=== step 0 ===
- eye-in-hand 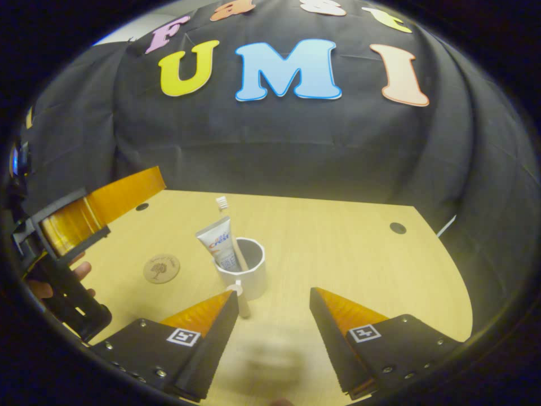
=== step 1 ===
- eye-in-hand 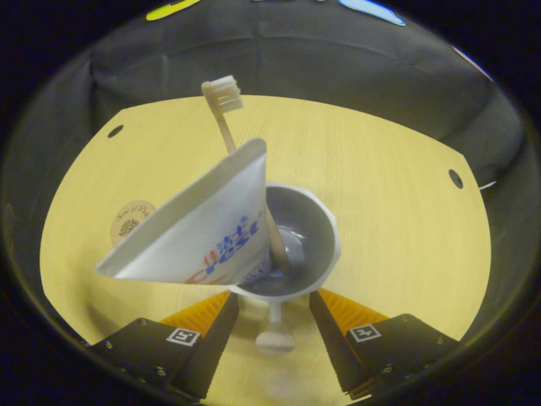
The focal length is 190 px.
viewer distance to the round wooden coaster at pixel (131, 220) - 20.1 cm
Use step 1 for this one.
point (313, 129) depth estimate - 29.5 cm
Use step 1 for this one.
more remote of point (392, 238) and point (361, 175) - point (361, 175)
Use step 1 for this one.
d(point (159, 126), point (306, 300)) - 44.4 cm
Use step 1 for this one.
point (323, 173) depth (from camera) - 24.6 cm
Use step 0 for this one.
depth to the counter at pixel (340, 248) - 38.7 cm
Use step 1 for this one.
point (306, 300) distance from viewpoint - 16.6 cm
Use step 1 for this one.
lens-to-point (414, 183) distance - 23.8 cm
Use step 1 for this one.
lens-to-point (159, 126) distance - 30.9 cm
